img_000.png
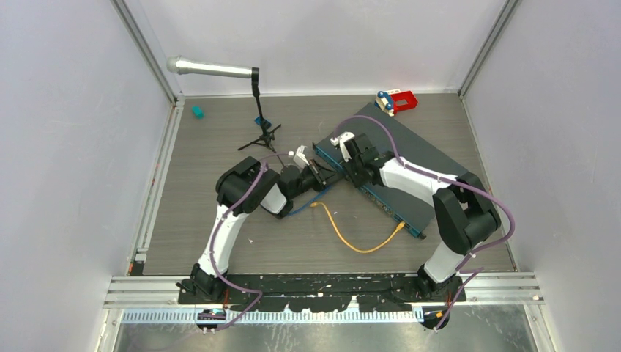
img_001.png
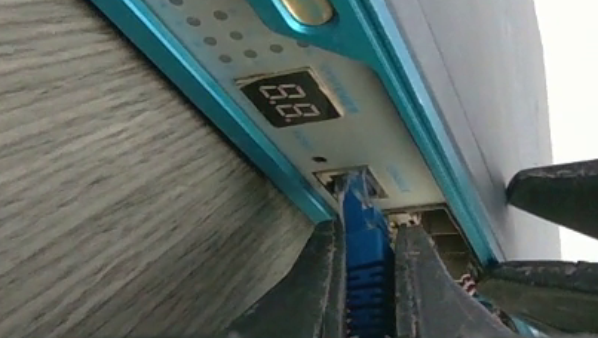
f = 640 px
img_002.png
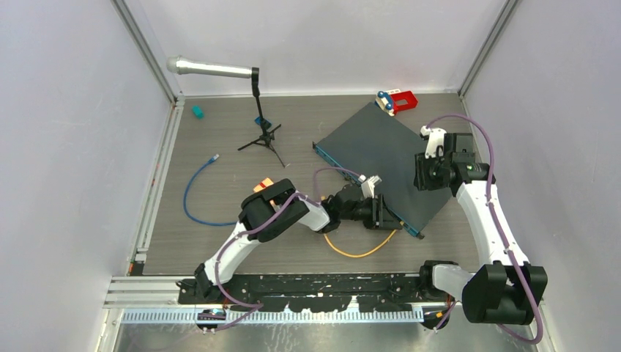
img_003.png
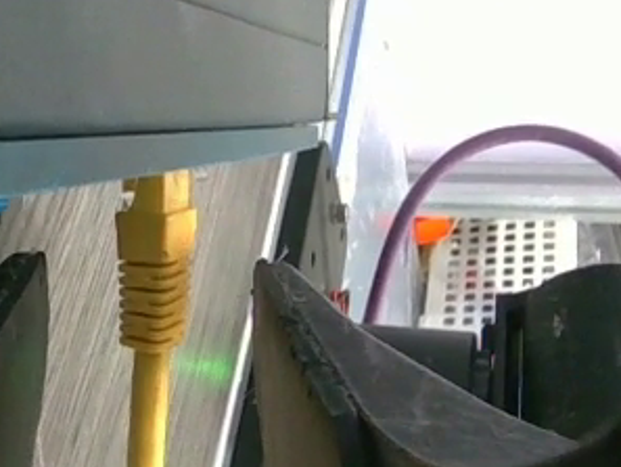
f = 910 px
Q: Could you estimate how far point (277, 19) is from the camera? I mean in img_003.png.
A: Approx. 6.0 inches.
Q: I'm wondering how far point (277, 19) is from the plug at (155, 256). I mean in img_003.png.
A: Approx. 1.8 inches.
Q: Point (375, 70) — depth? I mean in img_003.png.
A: Approx. 19.8 inches.
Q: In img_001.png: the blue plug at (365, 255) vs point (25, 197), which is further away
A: The blue plug at (365, 255).
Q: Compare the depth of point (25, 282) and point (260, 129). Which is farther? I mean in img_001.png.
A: Point (260, 129).
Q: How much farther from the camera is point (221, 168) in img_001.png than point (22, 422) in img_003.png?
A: 0.9 inches.
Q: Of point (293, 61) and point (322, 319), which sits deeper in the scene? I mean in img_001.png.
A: Point (293, 61).
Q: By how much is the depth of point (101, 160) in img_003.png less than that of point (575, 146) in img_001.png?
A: 20.7 inches.
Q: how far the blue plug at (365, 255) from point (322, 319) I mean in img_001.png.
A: Approx. 1.8 inches.
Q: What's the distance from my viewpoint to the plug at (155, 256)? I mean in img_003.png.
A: Approx. 5.3 inches.
